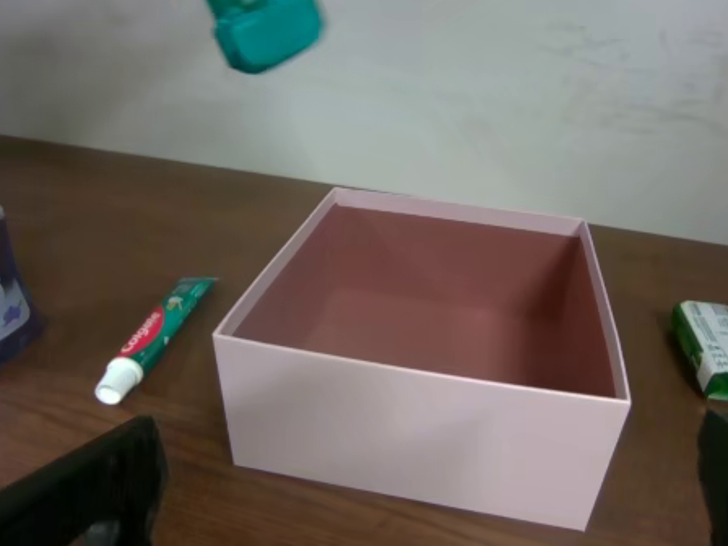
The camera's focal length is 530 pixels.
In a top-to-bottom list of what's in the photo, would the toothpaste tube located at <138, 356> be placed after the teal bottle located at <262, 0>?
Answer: yes
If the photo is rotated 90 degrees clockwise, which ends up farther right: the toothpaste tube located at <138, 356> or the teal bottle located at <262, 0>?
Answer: the teal bottle
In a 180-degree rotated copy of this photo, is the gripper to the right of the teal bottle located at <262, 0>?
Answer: no
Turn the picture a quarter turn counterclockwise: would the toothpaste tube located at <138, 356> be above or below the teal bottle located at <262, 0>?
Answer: below
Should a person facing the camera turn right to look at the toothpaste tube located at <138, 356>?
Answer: yes
